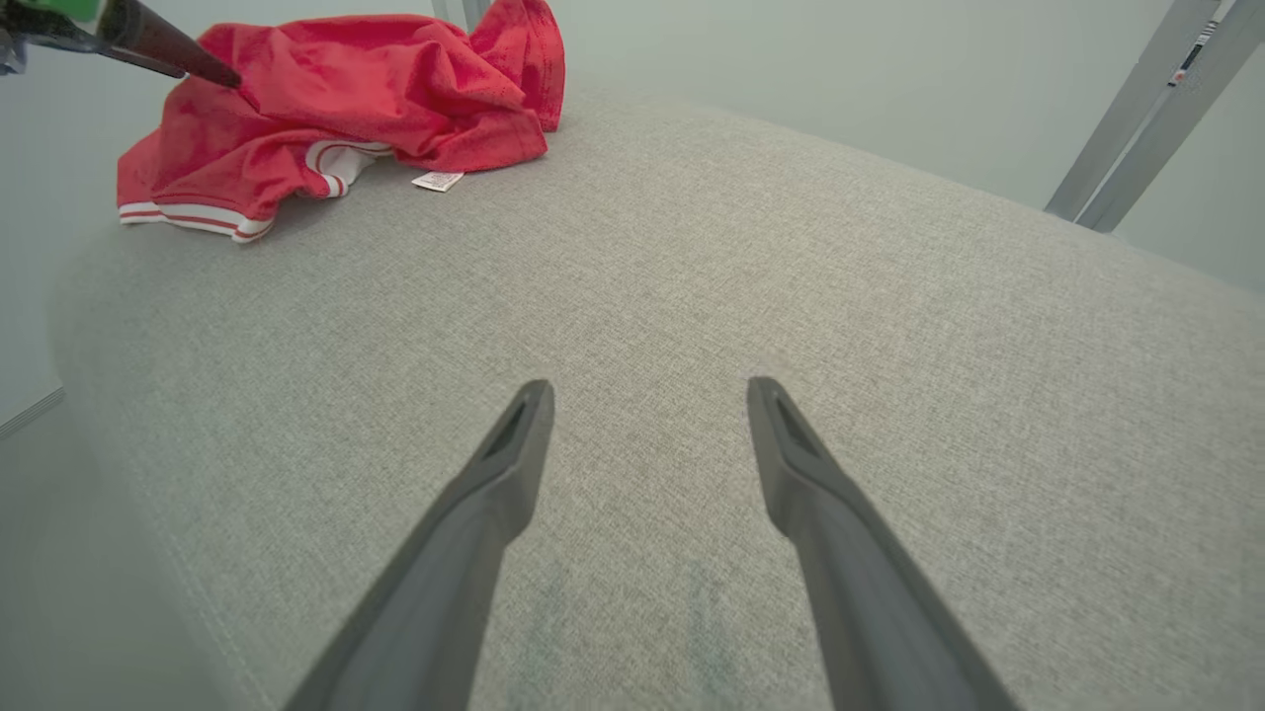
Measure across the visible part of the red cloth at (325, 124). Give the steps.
True span ~ 30.3 cm
Endpoints: (141, 140), (561, 104)
Span in pixels = sqrt((561 - 141)**2 + (140 - 104)**2) = 422 px
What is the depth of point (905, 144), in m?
0.616
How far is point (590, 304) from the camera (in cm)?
24.7
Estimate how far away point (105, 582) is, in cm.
19.6
